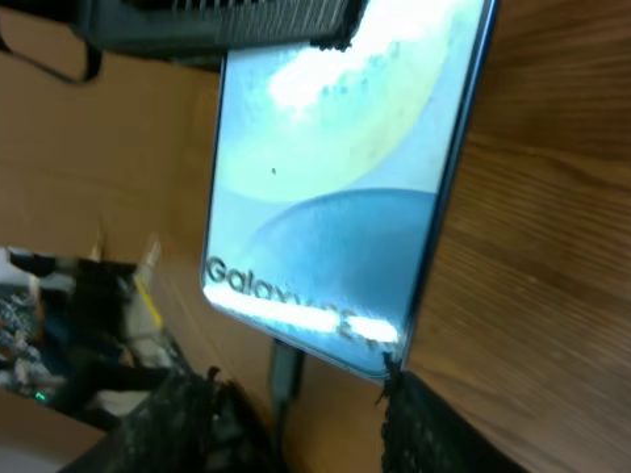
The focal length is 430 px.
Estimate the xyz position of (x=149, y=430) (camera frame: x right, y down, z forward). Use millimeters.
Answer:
(-25, 29, 64)

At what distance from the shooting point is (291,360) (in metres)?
0.144

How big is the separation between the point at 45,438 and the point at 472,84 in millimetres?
323

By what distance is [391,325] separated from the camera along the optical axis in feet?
0.378

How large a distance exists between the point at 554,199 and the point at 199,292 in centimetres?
53.0

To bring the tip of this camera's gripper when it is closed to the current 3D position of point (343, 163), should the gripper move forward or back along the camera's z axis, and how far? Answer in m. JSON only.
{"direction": "forward", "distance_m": 0.019}

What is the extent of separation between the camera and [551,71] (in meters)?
0.294

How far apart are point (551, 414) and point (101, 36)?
0.303 meters

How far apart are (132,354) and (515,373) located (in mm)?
3140

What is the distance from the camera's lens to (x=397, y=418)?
0.087 metres

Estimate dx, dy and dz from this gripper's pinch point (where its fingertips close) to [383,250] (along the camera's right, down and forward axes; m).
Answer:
(0.021, -0.031, 0.018)

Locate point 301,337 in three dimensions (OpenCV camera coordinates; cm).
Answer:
(-0.4, 3.1, 13.2)

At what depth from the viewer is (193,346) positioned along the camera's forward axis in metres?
0.660

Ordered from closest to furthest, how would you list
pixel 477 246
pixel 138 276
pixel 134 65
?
pixel 477 246 → pixel 134 65 → pixel 138 276

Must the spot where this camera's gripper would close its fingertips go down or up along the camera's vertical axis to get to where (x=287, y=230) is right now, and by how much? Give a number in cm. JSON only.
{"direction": "up", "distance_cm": 3.6}

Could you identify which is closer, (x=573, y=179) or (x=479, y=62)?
(x=479, y=62)

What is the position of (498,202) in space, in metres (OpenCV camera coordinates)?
(0.132, -0.024, 0.309)

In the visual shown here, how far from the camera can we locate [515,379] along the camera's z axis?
283mm

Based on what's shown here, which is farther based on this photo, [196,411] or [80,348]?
[80,348]

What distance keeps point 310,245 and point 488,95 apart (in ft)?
0.878

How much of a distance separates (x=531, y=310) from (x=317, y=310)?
21.0 centimetres

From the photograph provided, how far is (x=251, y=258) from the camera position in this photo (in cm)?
13.5

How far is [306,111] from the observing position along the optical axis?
0.383 ft

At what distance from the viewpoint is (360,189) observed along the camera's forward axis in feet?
0.371

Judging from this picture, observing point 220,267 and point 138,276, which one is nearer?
point 220,267

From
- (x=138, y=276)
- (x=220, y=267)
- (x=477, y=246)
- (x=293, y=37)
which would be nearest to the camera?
(x=293, y=37)

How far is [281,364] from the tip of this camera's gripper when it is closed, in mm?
52
